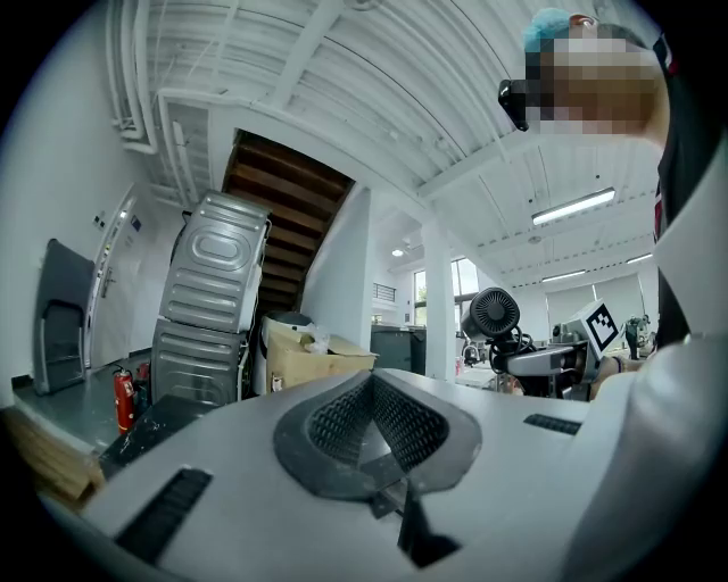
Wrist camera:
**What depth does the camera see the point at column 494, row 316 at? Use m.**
approximately 0.23 meters

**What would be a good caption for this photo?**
A fisheye view of a workshop with a staircase, stacked metal appliances and a person standing at the right.

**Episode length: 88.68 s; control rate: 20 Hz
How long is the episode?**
88.68 s

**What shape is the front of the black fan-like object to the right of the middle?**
Its front is round.

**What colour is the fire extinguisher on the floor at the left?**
Red.

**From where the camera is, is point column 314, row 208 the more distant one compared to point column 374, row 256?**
yes

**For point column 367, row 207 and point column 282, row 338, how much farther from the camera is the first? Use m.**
approximately 0.55 meters

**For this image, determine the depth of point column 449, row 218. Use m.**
approximately 2.33 meters

